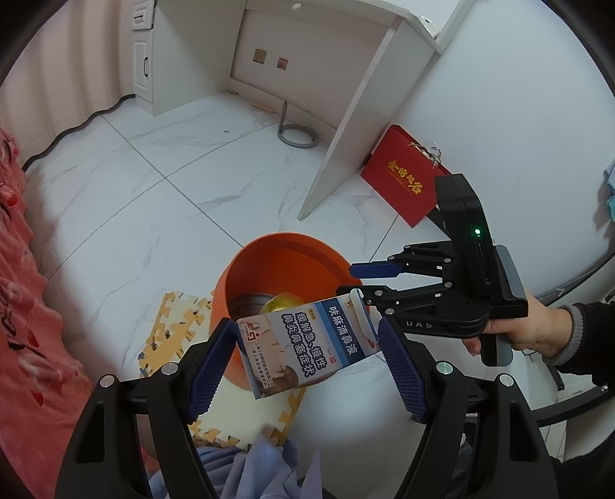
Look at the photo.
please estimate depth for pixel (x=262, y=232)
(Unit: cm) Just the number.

76.5

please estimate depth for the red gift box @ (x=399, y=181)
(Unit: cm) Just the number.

92.2

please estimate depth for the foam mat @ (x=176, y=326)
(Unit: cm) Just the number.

50.9

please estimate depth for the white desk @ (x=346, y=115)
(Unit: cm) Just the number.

48.4

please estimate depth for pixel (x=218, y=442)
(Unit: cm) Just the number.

38.5

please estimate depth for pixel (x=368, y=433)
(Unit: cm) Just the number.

55.7

